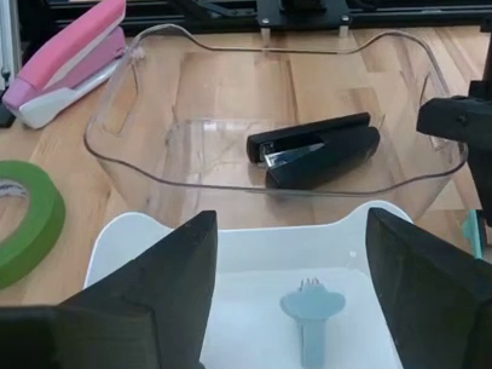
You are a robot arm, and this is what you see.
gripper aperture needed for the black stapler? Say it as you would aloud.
Six centimetres
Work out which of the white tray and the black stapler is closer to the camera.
The white tray
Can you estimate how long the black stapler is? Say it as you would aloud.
Eleven centimetres
